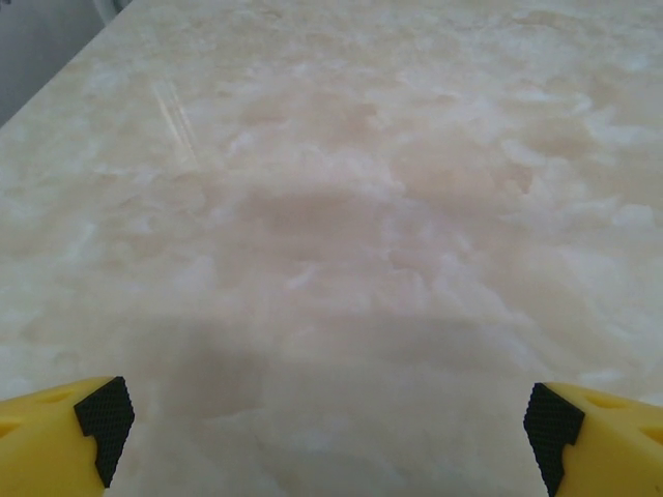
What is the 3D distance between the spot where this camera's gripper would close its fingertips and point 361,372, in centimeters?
6.1

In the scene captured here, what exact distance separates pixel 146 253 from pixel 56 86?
0.202m

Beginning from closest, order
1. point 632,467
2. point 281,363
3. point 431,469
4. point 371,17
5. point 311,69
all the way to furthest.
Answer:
point 632,467
point 431,469
point 281,363
point 311,69
point 371,17

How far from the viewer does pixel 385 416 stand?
142 mm

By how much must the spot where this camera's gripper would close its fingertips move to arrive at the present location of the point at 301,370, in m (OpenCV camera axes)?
(-0.009, 0.011, 0.061)

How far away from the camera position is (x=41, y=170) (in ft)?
0.796

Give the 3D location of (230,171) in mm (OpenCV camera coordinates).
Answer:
(-53, -45, 228)

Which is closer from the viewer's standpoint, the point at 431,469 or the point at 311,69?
the point at 431,469

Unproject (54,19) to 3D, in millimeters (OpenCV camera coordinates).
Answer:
(-235, -203, 351)

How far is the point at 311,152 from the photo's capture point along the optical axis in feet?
0.761

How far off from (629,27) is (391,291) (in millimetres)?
282

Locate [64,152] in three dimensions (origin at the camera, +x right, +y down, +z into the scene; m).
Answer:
(-0.162, -0.062, 0.252)

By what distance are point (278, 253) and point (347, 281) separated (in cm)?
3.6

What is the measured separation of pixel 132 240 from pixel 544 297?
0.190 metres

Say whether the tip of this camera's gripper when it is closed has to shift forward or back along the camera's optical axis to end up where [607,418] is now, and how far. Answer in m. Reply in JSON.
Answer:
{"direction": "back", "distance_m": 0.022}

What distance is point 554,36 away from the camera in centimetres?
28.8

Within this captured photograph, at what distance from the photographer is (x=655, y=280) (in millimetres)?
165

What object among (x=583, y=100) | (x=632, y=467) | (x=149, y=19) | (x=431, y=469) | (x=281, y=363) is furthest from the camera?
(x=149, y=19)

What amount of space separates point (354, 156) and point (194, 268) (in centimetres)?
10.5

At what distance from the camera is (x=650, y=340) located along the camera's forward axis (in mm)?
150

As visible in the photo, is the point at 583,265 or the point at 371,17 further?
the point at 371,17

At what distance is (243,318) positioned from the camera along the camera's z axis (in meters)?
0.170

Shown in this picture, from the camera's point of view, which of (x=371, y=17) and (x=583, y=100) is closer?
(x=583, y=100)

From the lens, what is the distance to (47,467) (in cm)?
6.9

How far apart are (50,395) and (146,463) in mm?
73

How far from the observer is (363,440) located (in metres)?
0.137

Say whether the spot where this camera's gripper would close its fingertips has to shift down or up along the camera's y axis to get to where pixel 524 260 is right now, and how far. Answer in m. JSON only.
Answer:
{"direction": "up", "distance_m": 0.031}
